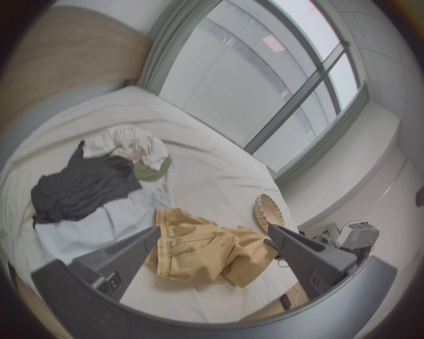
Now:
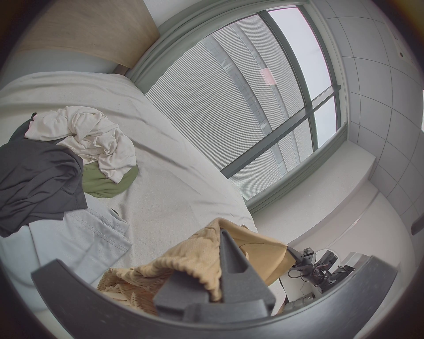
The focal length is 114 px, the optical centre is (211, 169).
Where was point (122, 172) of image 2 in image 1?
[160, 163]
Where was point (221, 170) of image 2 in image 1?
[245, 146]
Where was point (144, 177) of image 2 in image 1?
[176, 164]
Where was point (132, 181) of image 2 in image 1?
[168, 168]
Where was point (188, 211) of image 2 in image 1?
[213, 184]
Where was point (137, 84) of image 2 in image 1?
[149, 88]
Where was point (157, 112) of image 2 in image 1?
[173, 108]
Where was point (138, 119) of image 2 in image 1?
[160, 119]
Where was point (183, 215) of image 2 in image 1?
[209, 188]
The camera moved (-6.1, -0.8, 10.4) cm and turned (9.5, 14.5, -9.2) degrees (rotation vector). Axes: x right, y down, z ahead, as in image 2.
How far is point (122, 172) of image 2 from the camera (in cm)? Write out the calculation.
Same point in image 1: (160, 163)
Lens distortion: too large to triangulate
Depth by eye ≈ 27.0 cm
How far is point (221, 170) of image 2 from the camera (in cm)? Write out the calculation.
Same point in image 1: (245, 146)
Lens distortion: small
With the camera's turn undone = (245, 146) rotated by (-9.5, -14.5, 9.2) degrees = (217, 169)
Parallax in x = 217 − 221 = -4 px, too small to triangulate
Depth by eye ≈ 160.3 cm
